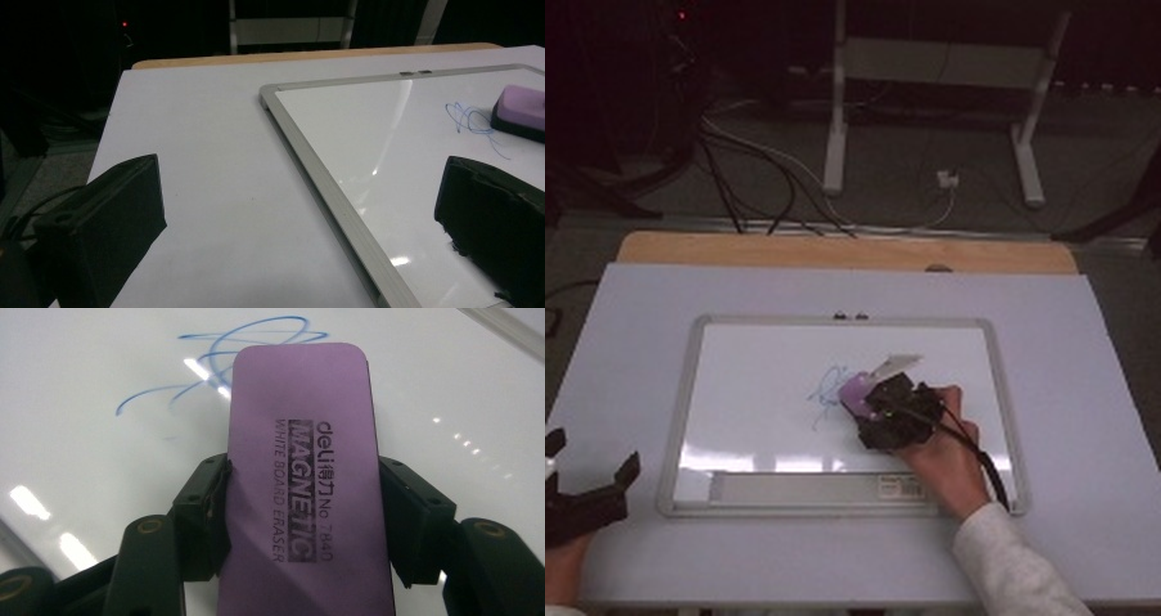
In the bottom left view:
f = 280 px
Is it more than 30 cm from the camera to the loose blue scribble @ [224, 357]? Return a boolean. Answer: false
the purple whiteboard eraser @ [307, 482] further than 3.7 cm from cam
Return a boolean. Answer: true
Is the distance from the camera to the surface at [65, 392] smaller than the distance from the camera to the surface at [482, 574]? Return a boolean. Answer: false
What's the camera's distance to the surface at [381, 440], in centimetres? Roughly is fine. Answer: I'd say 13 cm.
